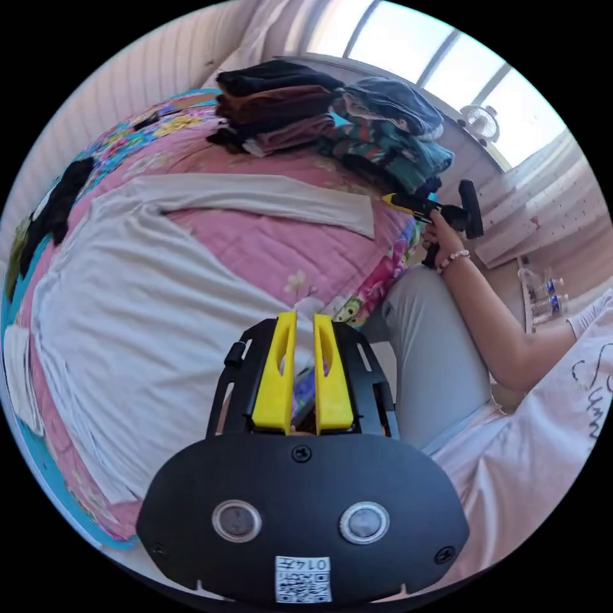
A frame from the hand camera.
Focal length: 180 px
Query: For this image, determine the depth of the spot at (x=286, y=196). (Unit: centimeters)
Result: 32 cm
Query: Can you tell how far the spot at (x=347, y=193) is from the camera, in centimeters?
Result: 37 cm
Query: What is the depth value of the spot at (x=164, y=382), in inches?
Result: 8 in
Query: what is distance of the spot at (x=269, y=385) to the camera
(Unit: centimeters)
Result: 7 cm
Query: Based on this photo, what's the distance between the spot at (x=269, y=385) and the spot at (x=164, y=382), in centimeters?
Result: 26 cm
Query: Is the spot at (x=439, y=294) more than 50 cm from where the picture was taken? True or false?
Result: False
